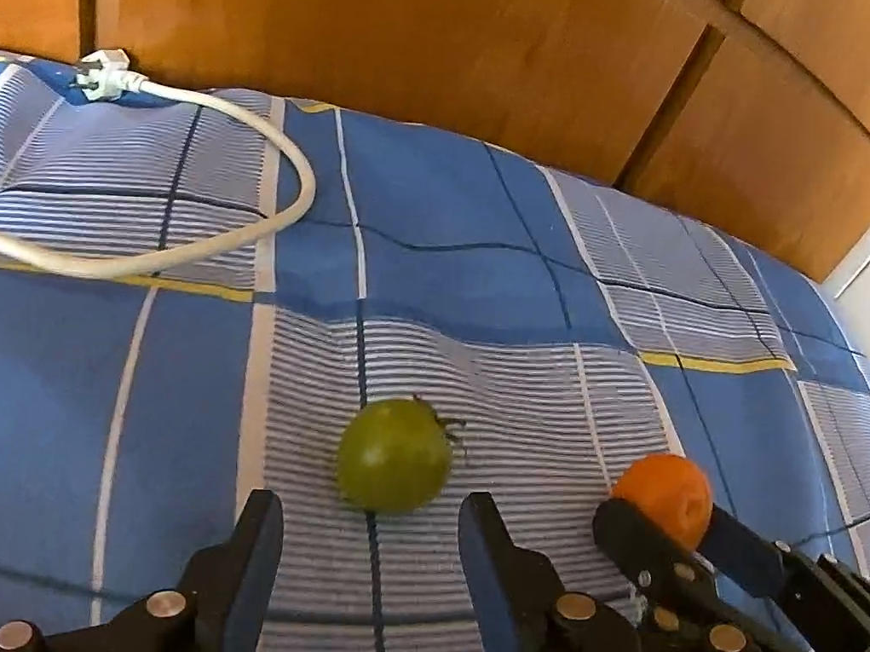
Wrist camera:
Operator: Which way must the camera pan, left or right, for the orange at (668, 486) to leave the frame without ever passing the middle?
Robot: left
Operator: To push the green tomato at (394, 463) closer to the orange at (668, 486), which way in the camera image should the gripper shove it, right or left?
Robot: right
